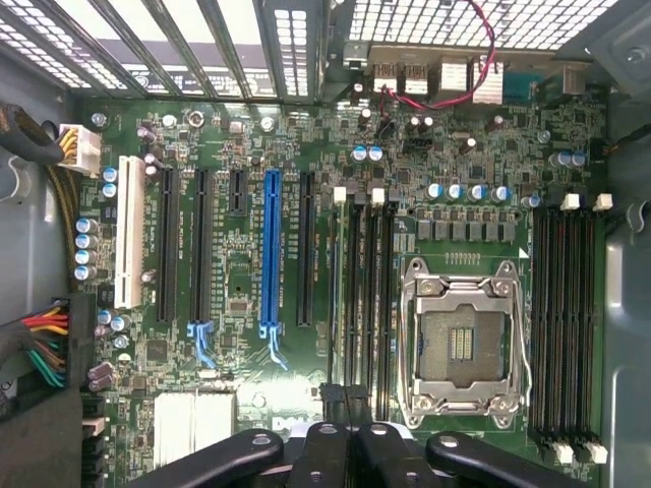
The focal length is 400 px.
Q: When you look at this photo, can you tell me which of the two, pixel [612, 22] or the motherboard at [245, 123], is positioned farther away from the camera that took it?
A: The motherboard at [245, 123]
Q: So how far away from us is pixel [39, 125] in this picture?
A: 20.4 cm
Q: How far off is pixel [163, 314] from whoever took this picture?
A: 23.4 cm
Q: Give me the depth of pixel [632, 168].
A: 23.1 cm
